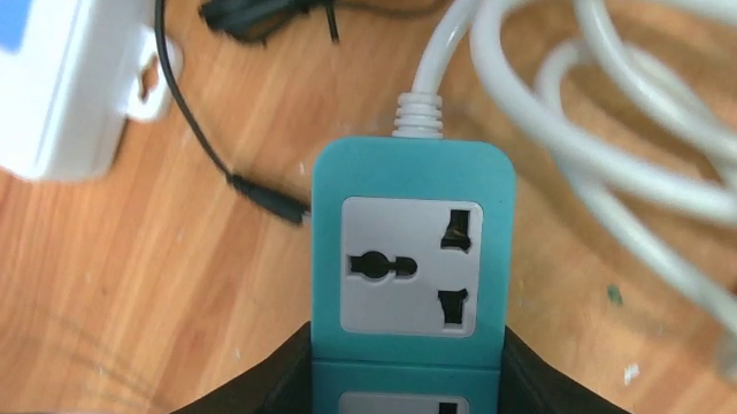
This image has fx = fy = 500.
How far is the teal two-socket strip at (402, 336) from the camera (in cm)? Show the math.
Actual size ≈ 4.5 cm
Edges: (311, 336), (504, 336)
Size in pixels = 504 - 311 = 193 px
Distance from the camera = focal length × actual size / size in pixels = 500 × 4.5 / 193 = 11.7 cm
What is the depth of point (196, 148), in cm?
16.1
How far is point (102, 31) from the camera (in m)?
0.135
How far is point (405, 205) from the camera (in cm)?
11.0
